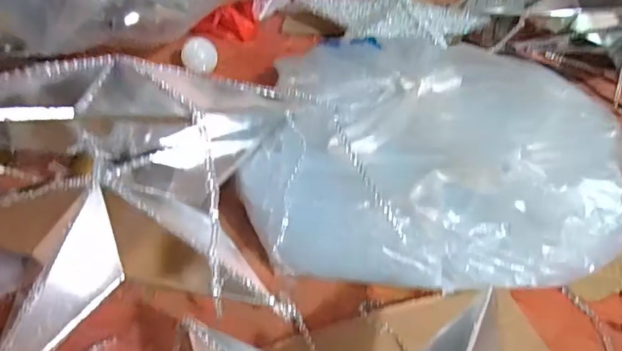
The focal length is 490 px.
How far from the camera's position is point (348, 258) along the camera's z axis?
345mm

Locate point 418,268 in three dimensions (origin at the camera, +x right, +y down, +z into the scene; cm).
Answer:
(7.4, 6.4, 33.2)

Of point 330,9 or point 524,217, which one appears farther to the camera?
point 330,9

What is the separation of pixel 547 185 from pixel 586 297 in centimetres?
10.0

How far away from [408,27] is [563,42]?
0.251m

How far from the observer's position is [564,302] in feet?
1.168

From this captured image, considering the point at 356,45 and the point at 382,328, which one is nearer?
the point at 382,328

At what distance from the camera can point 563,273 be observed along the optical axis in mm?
318

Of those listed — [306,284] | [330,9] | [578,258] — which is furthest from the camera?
[330,9]

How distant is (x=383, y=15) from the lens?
603mm

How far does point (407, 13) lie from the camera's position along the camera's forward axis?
60.3 centimetres

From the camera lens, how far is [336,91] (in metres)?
0.394

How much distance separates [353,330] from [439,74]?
22.1 cm

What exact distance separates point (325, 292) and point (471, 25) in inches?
18.36

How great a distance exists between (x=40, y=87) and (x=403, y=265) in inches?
9.97

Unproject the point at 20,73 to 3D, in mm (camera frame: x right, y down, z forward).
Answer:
(-168, -59, 301)

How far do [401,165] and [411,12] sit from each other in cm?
32.7

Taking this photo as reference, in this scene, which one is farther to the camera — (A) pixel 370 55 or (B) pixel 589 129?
(A) pixel 370 55

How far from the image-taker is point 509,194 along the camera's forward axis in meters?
0.333

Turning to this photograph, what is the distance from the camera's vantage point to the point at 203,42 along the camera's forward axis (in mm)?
567

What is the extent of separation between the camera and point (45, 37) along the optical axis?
0.498 m

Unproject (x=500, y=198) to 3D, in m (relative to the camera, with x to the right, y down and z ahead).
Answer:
(0.132, 0.016, 0.332)

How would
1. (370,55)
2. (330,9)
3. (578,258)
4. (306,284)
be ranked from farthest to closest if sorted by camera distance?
1. (330,9)
2. (370,55)
3. (306,284)
4. (578,258)
